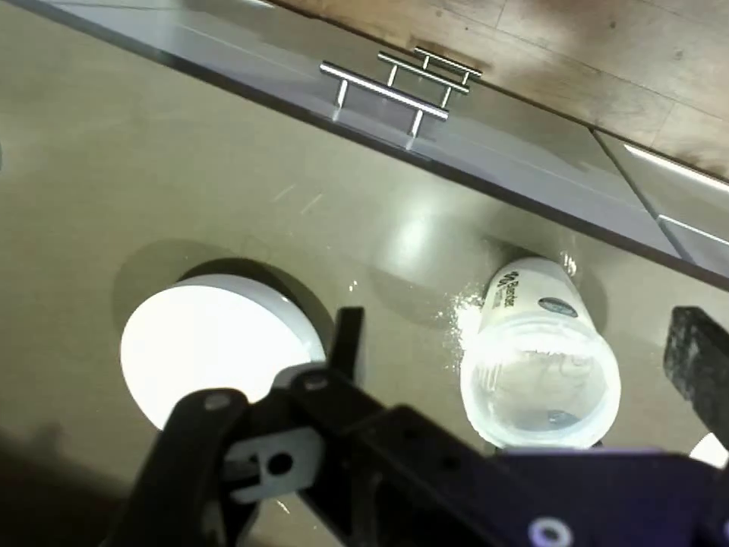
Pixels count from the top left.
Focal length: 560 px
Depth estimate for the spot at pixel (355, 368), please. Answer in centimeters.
I'd estimate 13.0 centimeters.
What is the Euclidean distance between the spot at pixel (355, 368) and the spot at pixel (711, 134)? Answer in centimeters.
Somewhere around 131.4 centimeters.
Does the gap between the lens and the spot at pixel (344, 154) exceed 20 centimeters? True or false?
True.
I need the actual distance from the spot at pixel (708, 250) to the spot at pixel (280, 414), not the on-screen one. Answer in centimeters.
I get 49.4 centimeters.
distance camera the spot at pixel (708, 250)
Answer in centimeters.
The depth is 47.9 centimeters.
